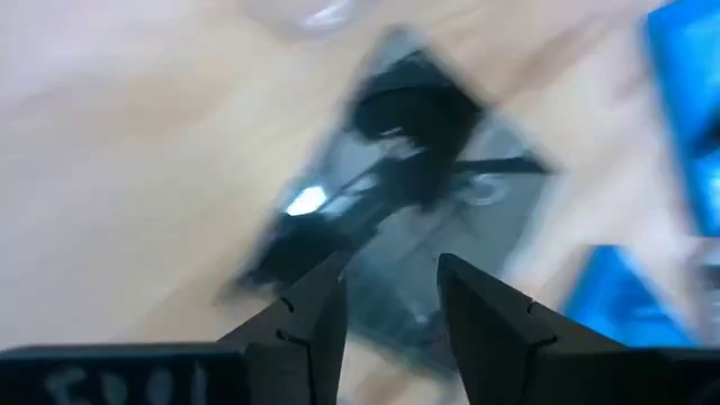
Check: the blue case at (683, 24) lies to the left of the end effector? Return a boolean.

false

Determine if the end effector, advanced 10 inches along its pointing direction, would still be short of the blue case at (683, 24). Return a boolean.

false

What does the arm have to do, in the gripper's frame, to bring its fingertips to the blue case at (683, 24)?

right by 7.9 inches, up by 3.4 inches, forward by 6.6 inches

